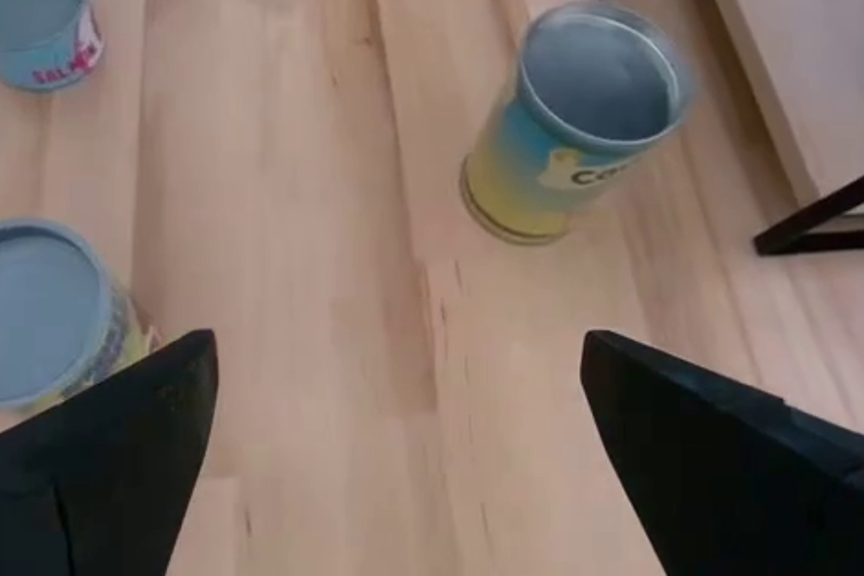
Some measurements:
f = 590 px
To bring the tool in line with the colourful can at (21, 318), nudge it left.
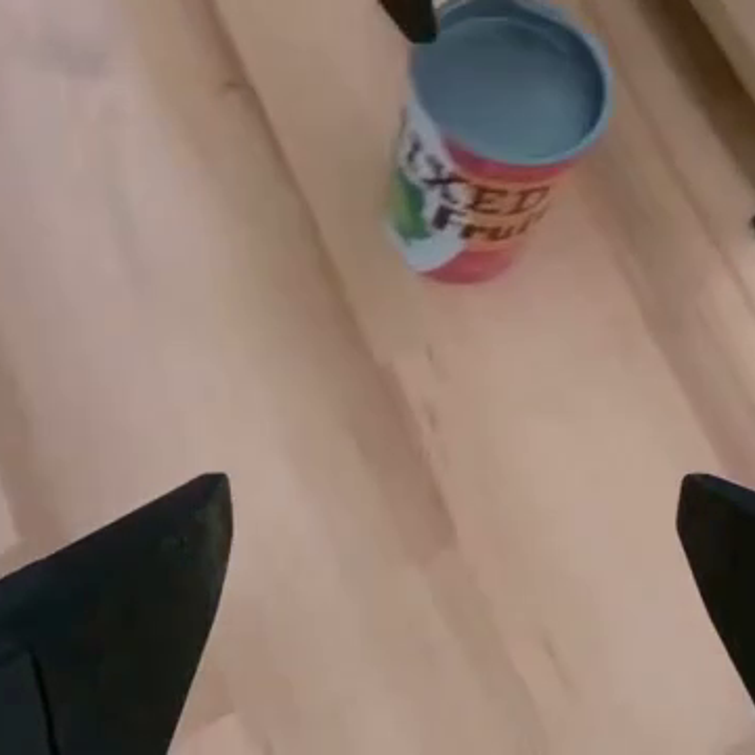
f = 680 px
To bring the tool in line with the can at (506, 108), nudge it right.
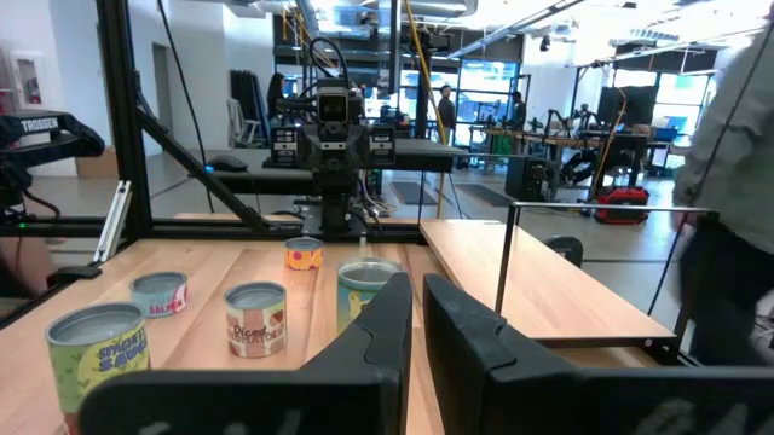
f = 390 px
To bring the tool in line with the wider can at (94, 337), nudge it left.
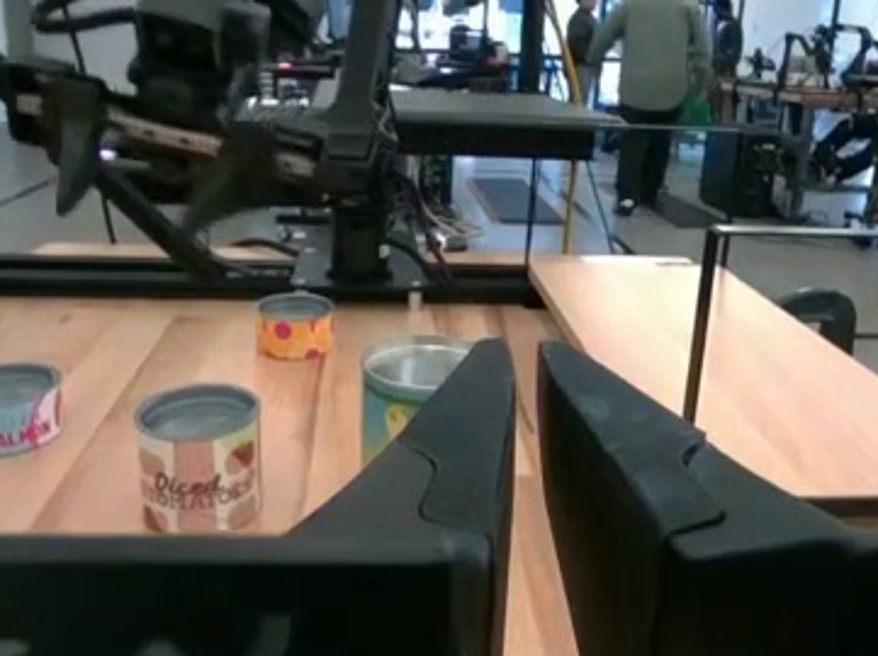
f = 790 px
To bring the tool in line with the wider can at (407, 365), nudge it left.
